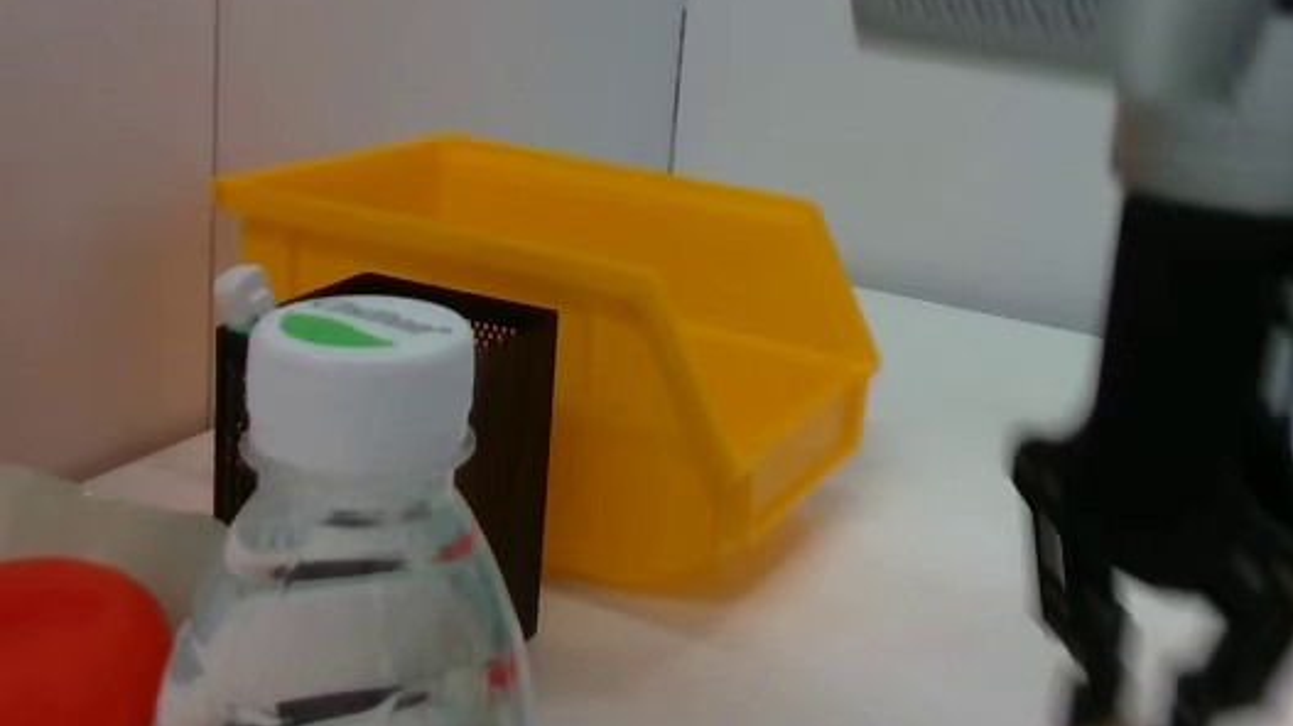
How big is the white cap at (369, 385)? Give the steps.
Real span ≈ 3.1 cm
Opposite edges: (246, 385), (472, 385)
Span in the image = 472 - 246 = 226 px
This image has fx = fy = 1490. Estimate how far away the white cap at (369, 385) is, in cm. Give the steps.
Distance = focal length * real span / span in the image = 1490 * 3.1 / 226 = 20.4 cm
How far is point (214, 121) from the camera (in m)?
0.606
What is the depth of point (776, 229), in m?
0.601
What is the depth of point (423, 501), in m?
0.221
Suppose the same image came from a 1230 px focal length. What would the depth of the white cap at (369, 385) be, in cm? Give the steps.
Distance = focal length * real span / span in the image = 1230 * 3.1 / 226 = 16.9 cm
